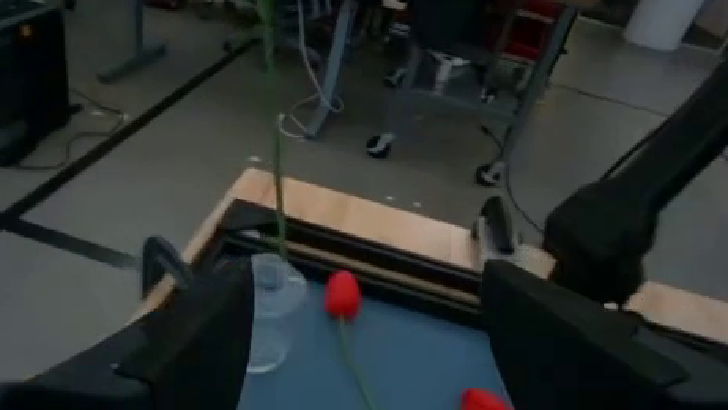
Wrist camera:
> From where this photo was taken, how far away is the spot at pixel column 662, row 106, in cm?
Maybe 441.8 centimeters.
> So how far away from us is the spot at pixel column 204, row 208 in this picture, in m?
The spot at pixel column 204, row 208 sits about 1.980 meters away.
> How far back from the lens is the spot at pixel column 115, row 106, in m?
Close to 2.501 meters.
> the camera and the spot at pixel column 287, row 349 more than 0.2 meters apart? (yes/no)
Yes.
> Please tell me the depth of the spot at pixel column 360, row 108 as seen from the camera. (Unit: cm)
I'd estimate 319.1 centimeters.
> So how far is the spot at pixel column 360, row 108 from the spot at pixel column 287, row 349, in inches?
The distance is about 112.0 inches.
